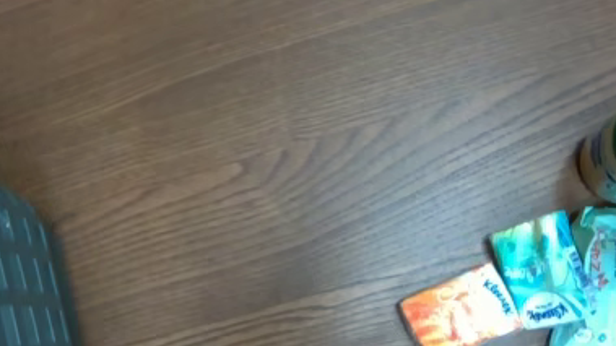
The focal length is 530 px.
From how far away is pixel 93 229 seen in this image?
44.6 cm

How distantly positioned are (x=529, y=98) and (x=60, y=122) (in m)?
0.401

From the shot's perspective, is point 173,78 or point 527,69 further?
point 173,78

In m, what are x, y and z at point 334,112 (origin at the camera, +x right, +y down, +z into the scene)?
(0.022, -0.049, 0.447)

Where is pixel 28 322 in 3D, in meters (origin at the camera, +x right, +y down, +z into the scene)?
(-0.184, 0.098, 0.340)

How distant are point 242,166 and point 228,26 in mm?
129

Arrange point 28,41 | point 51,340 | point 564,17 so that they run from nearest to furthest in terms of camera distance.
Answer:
point 51,340 → point 564,17 → point 28,41

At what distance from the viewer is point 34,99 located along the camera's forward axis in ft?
1.583

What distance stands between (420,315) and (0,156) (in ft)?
1.266

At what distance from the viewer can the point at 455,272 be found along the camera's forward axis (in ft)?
1.327

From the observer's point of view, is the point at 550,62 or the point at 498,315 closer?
the point at 498,315

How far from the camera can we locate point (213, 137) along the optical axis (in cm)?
45.4

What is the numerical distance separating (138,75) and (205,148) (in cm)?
9.4

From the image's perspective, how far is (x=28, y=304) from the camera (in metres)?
0.349

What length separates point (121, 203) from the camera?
449mm

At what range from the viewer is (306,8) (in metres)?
0.474

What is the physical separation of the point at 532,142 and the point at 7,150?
0.450 m

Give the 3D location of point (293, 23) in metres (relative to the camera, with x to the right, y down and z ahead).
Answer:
(-0.013, -0.129, 0.472)

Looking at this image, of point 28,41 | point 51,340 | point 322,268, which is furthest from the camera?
point 28,41

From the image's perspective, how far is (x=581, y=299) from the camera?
0.361 metres

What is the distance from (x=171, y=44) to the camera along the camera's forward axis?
480mm

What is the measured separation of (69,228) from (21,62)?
0.543ft
